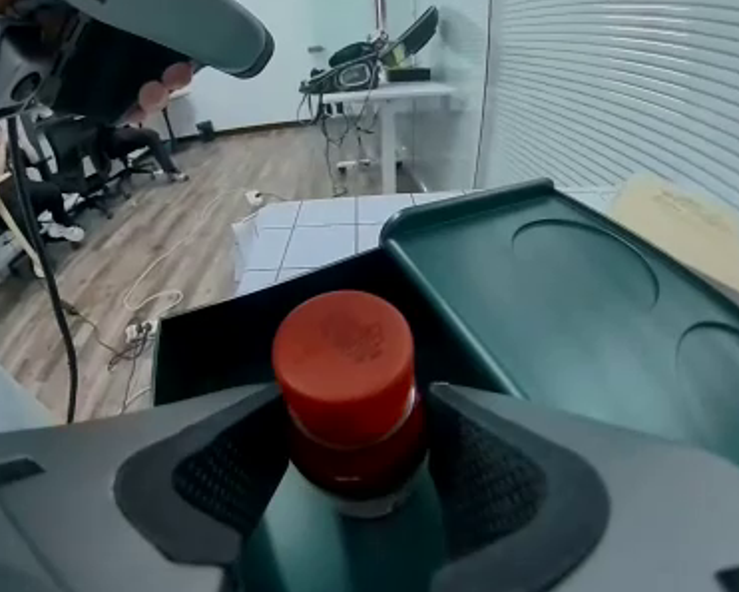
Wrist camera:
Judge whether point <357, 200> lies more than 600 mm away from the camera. no
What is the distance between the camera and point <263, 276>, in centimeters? 24.9
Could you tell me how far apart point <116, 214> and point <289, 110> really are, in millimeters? 2609
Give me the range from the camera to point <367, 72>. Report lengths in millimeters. 1175
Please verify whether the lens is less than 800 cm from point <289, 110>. yes
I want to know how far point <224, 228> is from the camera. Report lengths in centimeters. 184.8
